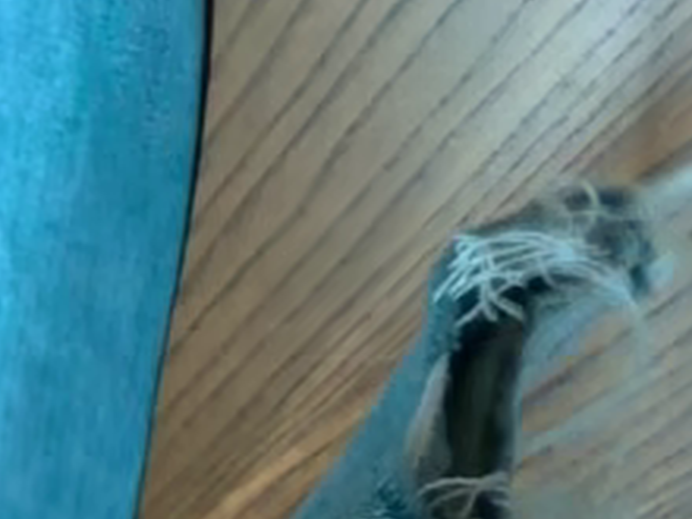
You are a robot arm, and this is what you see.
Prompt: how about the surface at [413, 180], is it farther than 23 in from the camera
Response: No

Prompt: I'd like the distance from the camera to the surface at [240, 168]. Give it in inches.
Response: 10.9 in.

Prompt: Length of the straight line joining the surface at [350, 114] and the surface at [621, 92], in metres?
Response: roughly 0.065 m

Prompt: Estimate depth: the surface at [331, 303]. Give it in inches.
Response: 11.0 in or so.

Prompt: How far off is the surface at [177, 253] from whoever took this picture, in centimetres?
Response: Estimated at 29.2 cm.

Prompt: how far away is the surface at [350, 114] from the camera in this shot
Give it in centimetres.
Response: Roughly 26.1 cm from the viewpoint.

